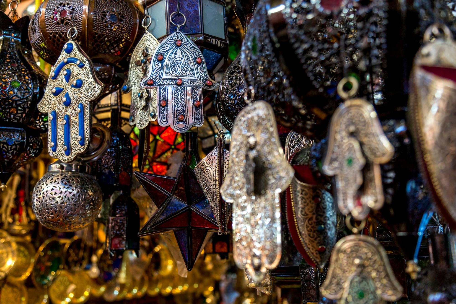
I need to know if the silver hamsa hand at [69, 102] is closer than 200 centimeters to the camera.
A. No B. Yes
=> B
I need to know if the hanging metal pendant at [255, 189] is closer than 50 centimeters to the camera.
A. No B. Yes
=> A
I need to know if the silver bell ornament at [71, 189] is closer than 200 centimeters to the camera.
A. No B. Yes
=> B
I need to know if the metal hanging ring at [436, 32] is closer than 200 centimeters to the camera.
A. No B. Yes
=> B
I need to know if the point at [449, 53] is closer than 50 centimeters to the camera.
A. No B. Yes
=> A
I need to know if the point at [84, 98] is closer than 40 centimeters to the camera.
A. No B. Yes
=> A
